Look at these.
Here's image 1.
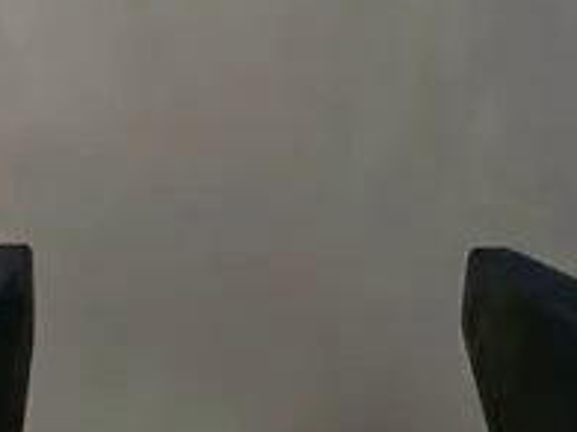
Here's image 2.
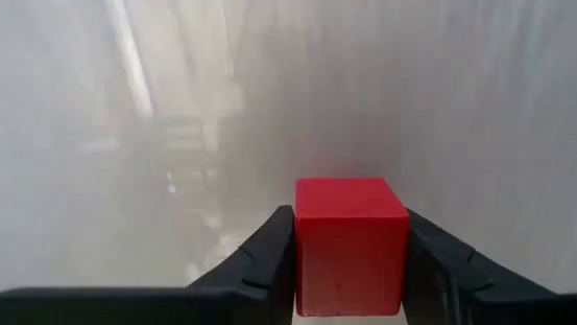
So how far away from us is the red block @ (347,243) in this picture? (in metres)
Roughly 0.083 metres

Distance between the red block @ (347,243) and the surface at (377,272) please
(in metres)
Roughly 0.012 metres

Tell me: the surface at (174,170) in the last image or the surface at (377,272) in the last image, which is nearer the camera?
The surface at (377,272) in the last image

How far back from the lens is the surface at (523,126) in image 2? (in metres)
Roughly 0.124 metres

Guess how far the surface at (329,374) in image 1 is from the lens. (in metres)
Roughly 0.198 metres

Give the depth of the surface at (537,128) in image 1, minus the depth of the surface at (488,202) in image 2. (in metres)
0.078 metres

